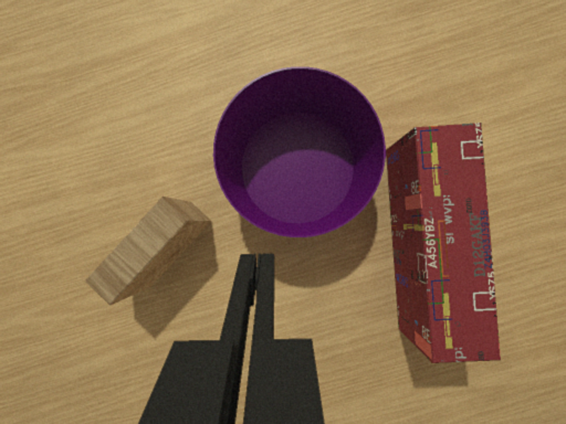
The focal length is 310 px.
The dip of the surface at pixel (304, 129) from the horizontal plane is 0°.
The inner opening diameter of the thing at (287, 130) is 10.9 cm.
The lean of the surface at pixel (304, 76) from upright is 2°.
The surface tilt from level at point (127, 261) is 0°.
